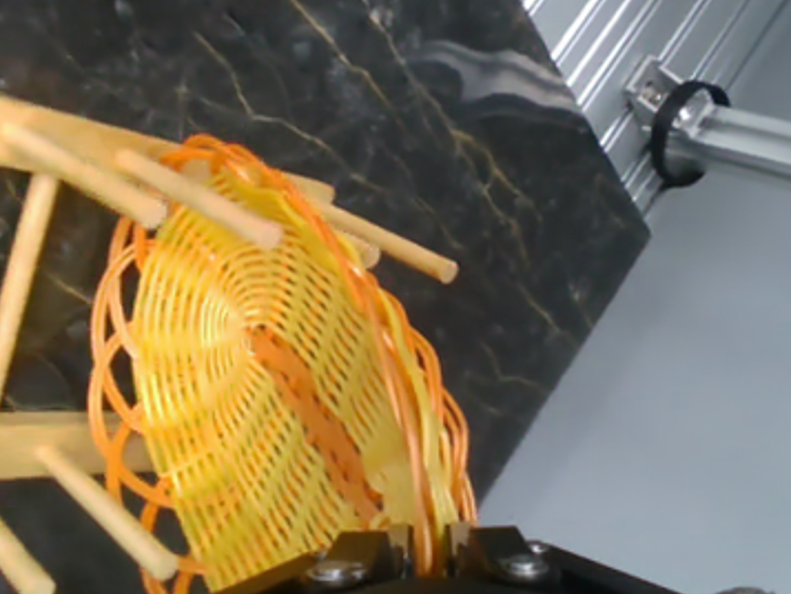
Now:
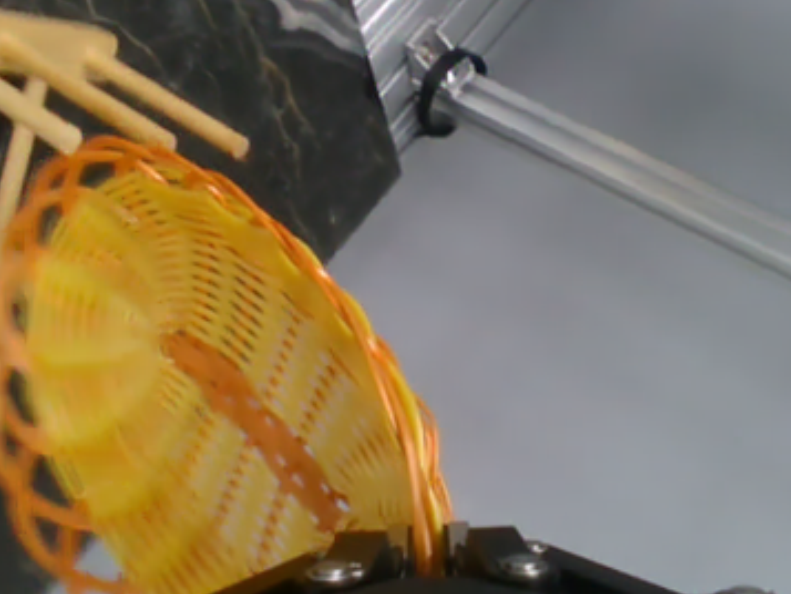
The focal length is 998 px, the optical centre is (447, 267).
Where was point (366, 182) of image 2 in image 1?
[609, 251]
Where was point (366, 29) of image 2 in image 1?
[573, 81]
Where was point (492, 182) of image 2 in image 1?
[772, 229]
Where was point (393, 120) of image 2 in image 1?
[627, 177]
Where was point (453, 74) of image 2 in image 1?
[686, 111]
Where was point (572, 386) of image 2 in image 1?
out of view
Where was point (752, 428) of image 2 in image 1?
out of view
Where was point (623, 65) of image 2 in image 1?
out of view
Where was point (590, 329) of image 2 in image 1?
out of view
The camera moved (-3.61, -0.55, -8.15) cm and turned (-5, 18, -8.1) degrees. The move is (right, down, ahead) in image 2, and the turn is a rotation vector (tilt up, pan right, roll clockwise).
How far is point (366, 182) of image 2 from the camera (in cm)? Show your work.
In image 1: (609, 251)
Lens distortion: small
Without the rotation = (609, 251) rotated by (5, -18, 8.1) degrees = (301, 164)
Shift in x = 301 − 366 = -65 px
Pixels from centre = 301 − 447 = -146 px
Depth = (focal length × move right − pixels from centre × move ahead) ÷ shift = (998 × (-3.61) − (-146) × (-8.15)) ÷ (-65) = (-3602.78 − 1189.9) ÷ (-65) = -4792.68 ÷ (-65) = 73.7 cm
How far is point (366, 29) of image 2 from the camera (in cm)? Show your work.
In image 1: (573, 81)
Lens distortion: small
Without the rotation = (573, 81) rotated by (5, -18, 8.1) degrees = (289, -15)
Shift in x = 289 − 366 = -77 px
Pixels from centre = 289 − 447 = -158 px
Depth = (focal length × move right − pixels from centre × move ahead) ÷ shift = (998 × (-3.61) − (-158) × (-8.15)) ÷ (-77) = (-3602.78 − 1287.7) ÷ (-77) = -4890.48 ÷ (-77) = 63.5 cm
